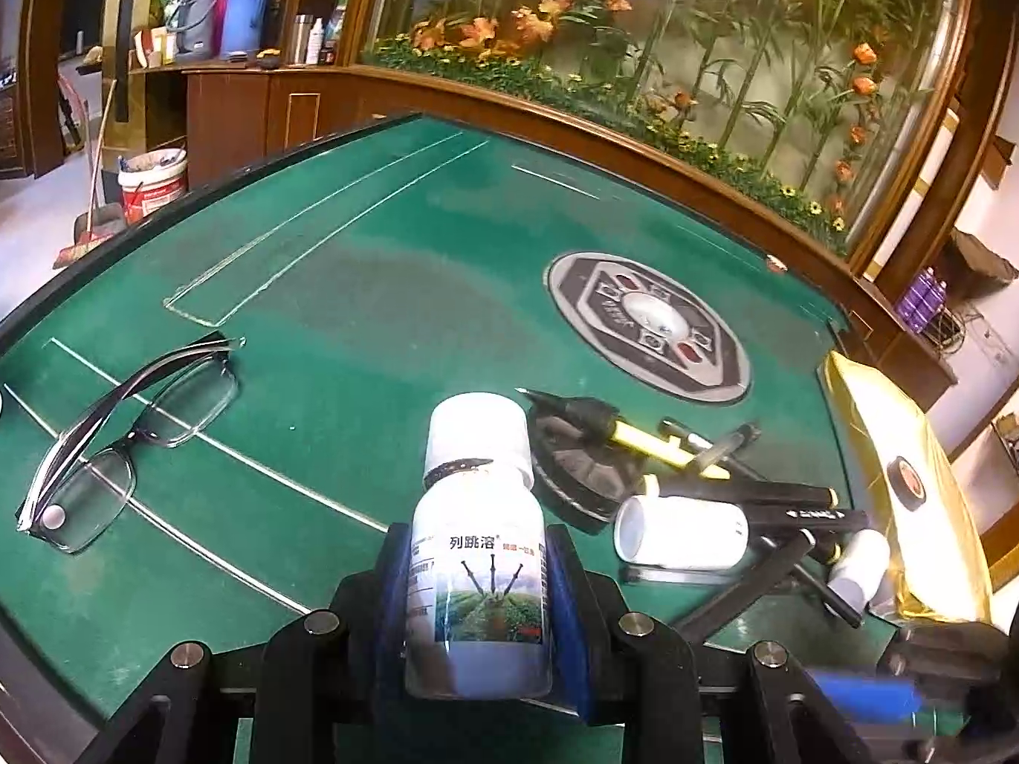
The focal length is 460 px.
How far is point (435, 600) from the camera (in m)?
0.093
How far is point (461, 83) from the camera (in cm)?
111.0
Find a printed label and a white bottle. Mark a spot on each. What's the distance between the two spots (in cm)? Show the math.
Printed label: at (475, 586), depth ~ 9.2 cm
White bottle: at (479, 639), depth ~ 8.7 cm
Offset across the image ~ 1.0 cm
Depth offset = 9.2 - 8.7 = 0.5 cm
Total distance = sqrt(offset across the image**2 + depth offset**2) = sqrt(1.0**2 + 0.5**2) = 1.1 cm
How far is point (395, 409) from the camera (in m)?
0.222
